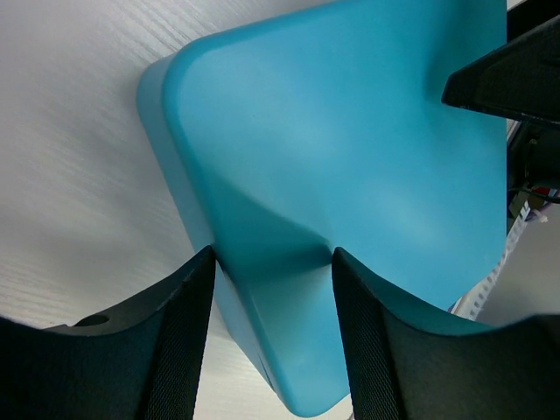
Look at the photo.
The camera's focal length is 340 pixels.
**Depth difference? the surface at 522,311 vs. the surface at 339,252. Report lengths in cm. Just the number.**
34.5

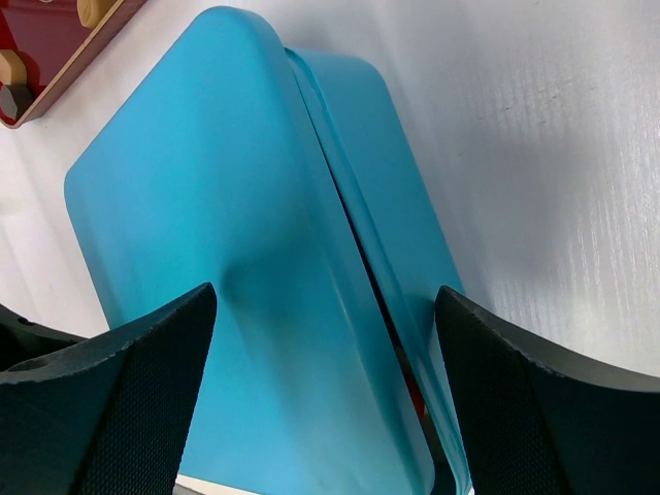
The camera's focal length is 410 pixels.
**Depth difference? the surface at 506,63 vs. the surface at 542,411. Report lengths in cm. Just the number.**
6.9

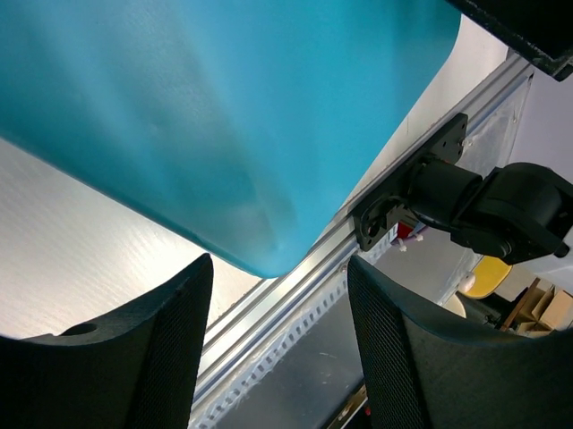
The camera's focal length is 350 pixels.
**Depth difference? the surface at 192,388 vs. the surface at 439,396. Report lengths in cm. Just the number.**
5.1

